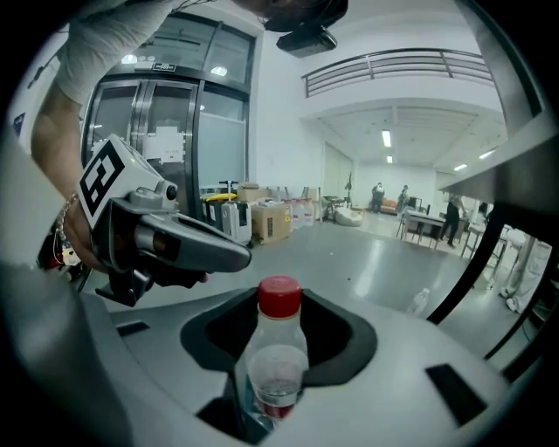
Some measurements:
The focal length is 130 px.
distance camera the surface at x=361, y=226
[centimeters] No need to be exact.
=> 372
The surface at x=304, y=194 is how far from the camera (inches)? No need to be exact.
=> 104
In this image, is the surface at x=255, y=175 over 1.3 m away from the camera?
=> Yep.
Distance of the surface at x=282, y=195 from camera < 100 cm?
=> Nope.
